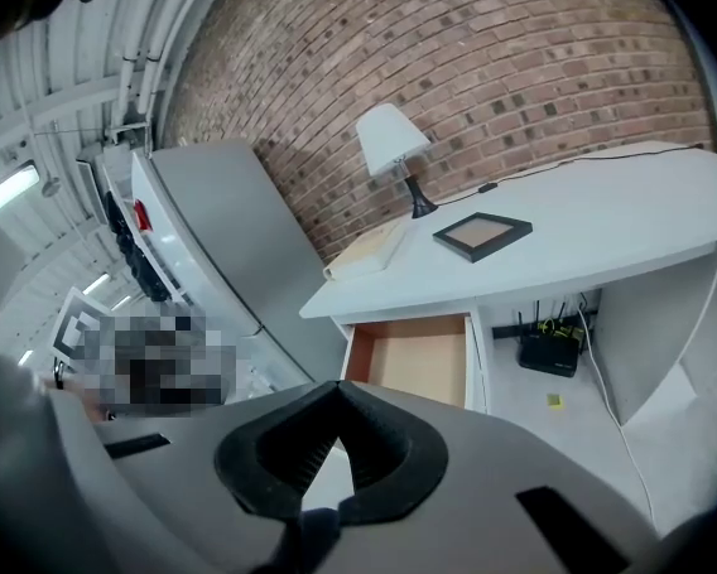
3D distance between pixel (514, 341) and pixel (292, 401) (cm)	110
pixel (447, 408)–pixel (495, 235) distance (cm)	28
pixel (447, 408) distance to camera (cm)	7
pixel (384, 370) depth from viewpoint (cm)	50
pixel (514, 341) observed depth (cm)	80
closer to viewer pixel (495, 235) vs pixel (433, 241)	pixel (495, 235)
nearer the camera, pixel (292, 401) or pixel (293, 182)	pixel (292, 401)
